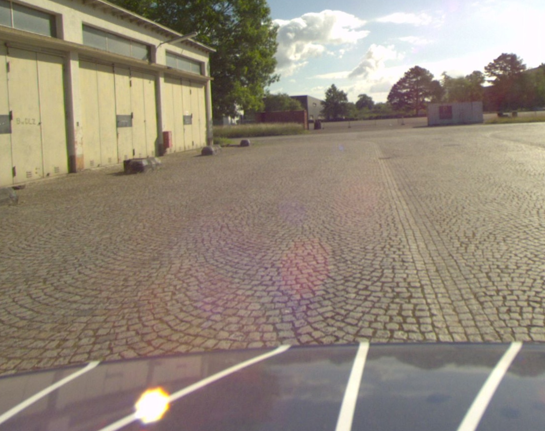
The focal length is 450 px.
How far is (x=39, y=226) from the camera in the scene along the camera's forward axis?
28.0 feet

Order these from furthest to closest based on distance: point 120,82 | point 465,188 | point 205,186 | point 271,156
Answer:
point 271,156, point 120,82, point 205,186, point 465,188

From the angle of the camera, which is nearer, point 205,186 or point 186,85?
point 205,186

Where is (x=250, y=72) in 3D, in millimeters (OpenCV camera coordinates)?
(-1387, -9455, 29689)

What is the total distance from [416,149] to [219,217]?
12.2 meters

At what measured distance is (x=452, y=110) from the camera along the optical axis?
154 ft

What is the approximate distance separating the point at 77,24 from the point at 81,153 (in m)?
4.04

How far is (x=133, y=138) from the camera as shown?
1863 centimetres

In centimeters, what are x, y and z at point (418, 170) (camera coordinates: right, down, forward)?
(413, -119, 1220)

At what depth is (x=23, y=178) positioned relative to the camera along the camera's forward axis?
13459 mm

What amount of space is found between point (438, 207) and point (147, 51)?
53.6 feet

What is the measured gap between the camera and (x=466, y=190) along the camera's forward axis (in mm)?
8677

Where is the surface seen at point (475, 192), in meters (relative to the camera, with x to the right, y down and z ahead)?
(4.00, -0.37, 8.36)

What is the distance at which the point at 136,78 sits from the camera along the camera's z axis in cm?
1867

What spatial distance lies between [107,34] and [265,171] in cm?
798

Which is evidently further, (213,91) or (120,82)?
(213,91)

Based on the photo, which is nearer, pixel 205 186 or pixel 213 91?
pixel 205 186

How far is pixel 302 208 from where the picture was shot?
8338 millimetres

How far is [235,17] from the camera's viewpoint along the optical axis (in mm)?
27973

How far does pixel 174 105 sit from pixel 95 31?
249 inches

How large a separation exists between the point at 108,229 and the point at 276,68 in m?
27.2

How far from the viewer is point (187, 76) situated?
898 inches

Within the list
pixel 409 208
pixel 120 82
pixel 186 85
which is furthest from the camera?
pixel 186 85
